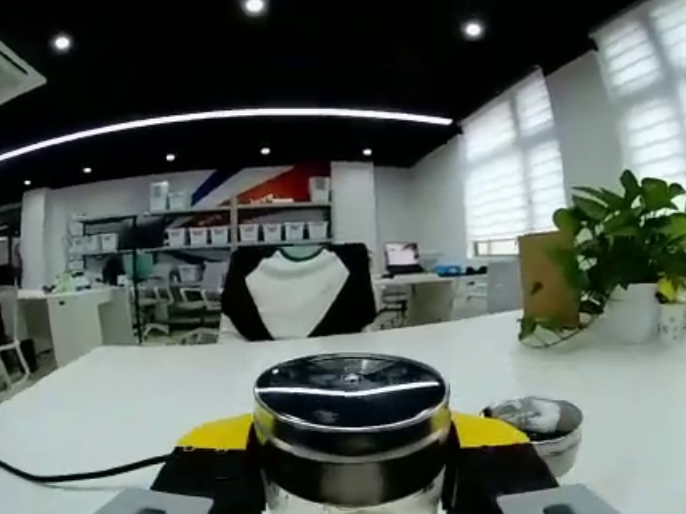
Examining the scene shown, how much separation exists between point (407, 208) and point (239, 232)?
2.663 meters

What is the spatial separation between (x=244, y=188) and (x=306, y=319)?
452.6 centimetres

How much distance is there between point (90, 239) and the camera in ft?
13.553

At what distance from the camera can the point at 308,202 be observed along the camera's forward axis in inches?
196.00

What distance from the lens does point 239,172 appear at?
505.4 centimetres

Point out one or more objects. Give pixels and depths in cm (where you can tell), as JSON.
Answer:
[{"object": "black cable", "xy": [8, 468]}, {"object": "potted plant", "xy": [629, 247], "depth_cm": 49.2}]

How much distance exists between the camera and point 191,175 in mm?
4915

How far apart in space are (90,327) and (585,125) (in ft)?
15.221

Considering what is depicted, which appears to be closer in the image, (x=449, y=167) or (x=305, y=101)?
(x=305, y=101)

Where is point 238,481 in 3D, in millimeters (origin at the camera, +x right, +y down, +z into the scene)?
(-27, 55, 67)

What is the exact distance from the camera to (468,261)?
13.064ft

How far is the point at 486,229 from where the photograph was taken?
11.762ft

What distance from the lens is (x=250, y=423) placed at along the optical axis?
0.317ft

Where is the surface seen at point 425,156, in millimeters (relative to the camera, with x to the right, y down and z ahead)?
(1267, -1572, 4973)

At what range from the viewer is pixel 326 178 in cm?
509.8

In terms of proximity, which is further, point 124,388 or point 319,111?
point 319,111

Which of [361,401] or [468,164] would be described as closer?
[361,401]

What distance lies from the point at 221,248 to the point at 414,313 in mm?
2893
